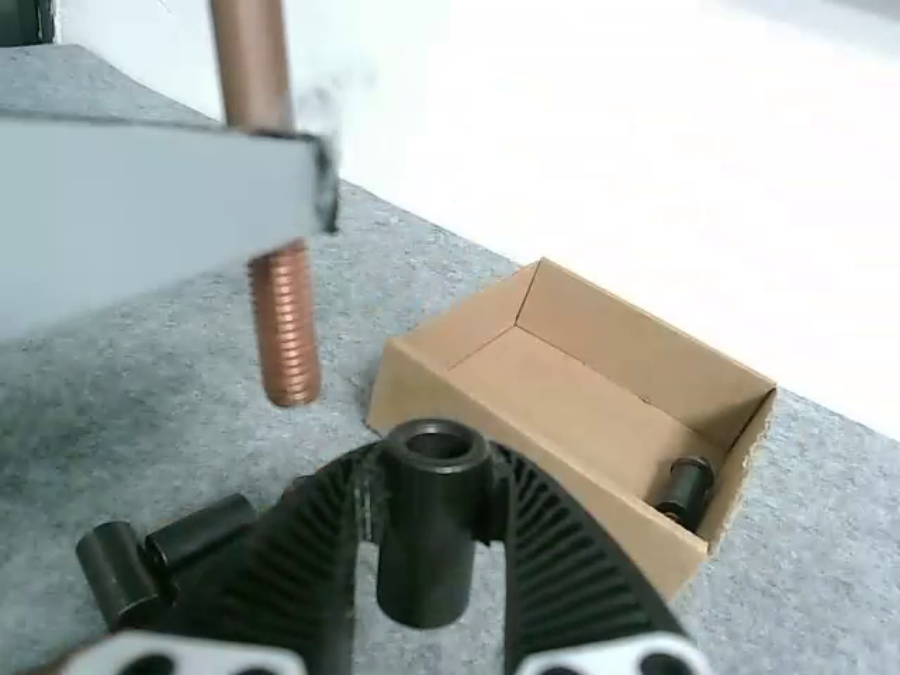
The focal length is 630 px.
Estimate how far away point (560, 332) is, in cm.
39.0
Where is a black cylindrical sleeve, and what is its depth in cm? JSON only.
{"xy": [426, 497], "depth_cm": 10.8}
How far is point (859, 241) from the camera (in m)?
0.384
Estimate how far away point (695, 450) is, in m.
0.349
